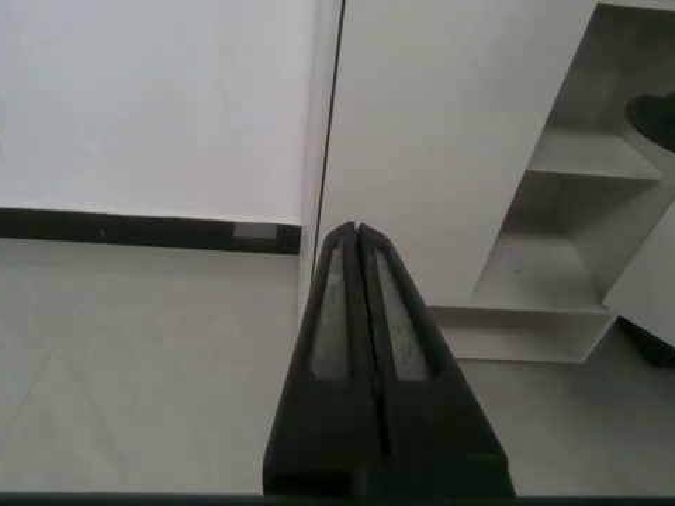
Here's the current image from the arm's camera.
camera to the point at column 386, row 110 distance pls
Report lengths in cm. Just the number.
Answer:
53.8
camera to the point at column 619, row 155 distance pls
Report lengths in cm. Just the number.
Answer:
73.6
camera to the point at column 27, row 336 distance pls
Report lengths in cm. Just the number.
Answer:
75.3
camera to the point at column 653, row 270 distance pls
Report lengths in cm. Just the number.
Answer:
71.4
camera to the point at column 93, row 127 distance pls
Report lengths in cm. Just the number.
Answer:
80.4
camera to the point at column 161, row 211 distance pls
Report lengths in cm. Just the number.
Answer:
91.8
